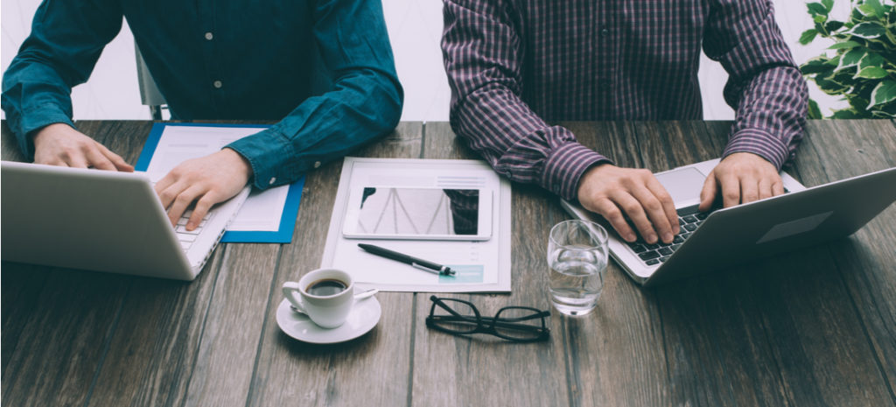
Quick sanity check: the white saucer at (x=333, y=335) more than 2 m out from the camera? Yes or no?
no

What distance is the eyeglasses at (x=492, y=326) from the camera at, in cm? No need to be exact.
108 cm

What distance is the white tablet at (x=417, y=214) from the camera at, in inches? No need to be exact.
50 in

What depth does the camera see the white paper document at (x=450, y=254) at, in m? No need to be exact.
1.20 m

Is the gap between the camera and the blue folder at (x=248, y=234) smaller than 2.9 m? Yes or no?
yes

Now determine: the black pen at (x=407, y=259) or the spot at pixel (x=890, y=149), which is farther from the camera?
the spot at pixel (x=890, y=149)

